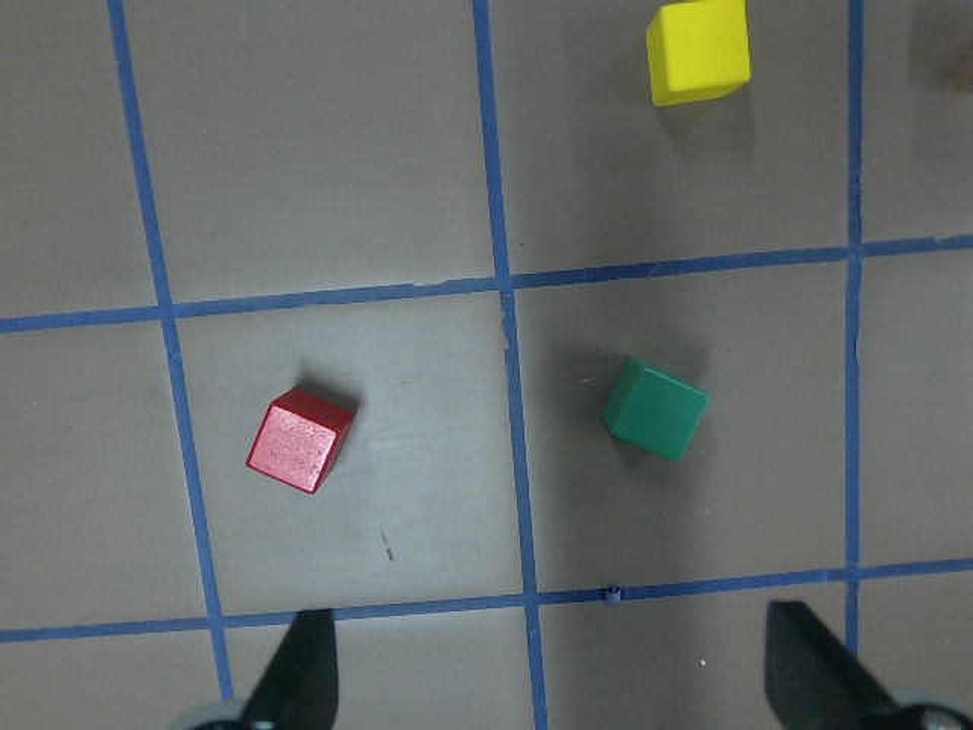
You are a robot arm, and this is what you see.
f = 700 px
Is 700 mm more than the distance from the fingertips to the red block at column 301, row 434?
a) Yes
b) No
a) Yes
